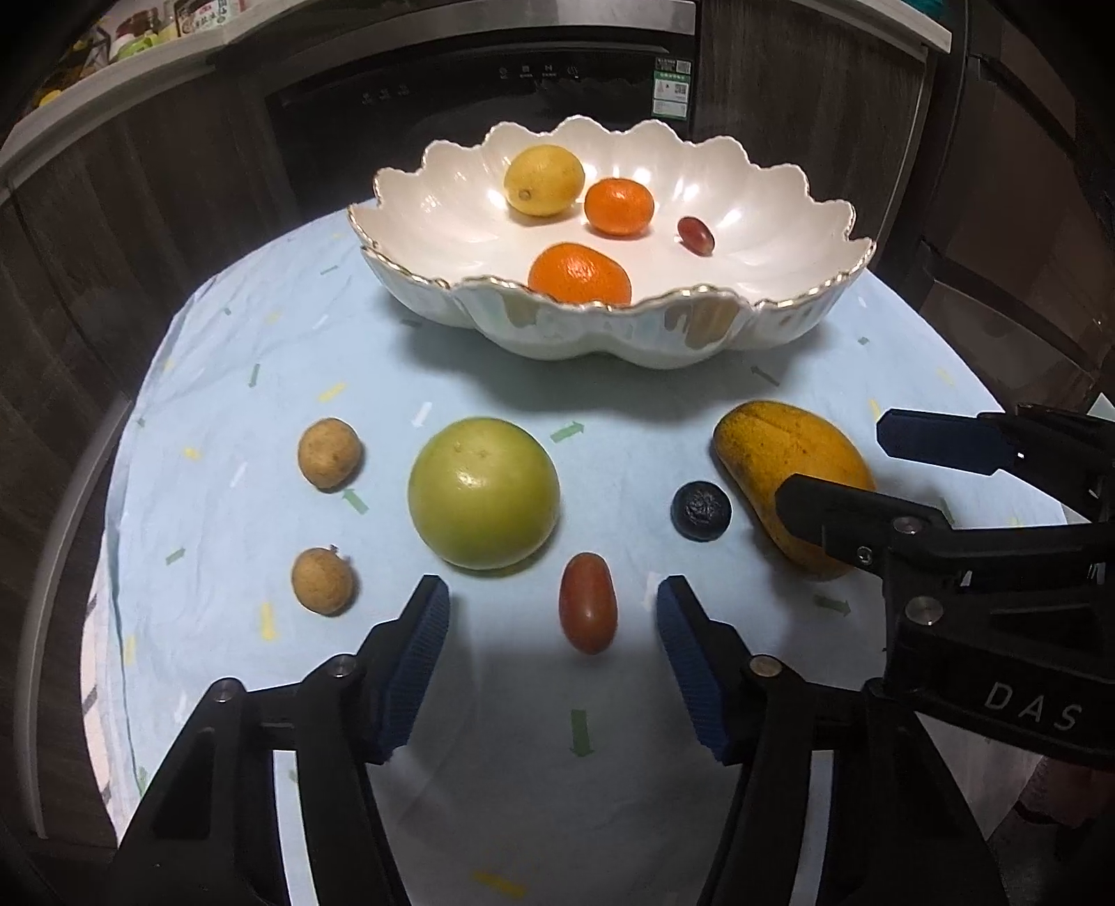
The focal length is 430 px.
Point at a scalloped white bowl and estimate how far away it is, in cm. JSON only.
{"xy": [787, 313], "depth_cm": 12.8}
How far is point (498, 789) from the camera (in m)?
0.099
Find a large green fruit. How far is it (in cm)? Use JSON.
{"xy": [483, 493], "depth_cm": 11.4}
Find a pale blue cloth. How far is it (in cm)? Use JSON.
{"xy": [487, 766], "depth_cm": 10.3}
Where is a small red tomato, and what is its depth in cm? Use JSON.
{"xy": [587, 603], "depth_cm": 11.9}
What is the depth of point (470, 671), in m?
0.120
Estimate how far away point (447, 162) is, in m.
0.234
